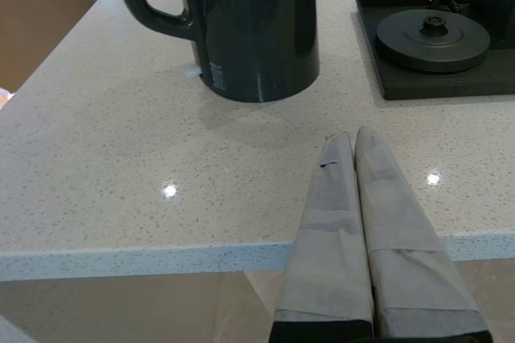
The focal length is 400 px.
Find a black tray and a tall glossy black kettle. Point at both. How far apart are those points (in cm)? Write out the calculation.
Black tray: at (511, 73), depth ≈ 46.8 cm
Tall glossy black kettle: at (245, 19), depth ≈ 36.6 cm
Gap across the image ≈ 29.5 cm
Depth gap = 46.8 - 36.6 = 10.2 cm
Distance = √(gap across the image² + depth gap²) = √(29.5² + 10.2²) = 31.2 cm
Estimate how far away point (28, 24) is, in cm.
172.9
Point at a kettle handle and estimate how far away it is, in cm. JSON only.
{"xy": [174, 25], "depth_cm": 36.2}
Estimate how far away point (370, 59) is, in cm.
50.4
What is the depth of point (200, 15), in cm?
36.8
